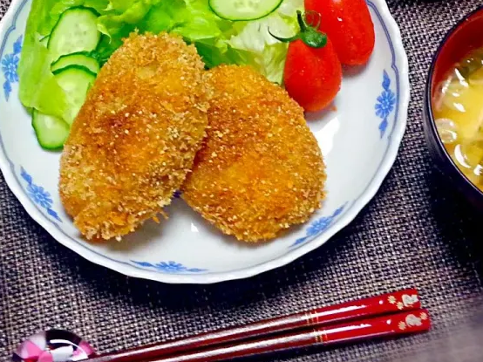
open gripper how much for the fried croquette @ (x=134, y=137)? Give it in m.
0.063 metres

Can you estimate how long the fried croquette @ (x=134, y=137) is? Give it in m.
0.112 metres

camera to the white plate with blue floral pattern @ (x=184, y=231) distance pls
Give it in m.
0.511 metres

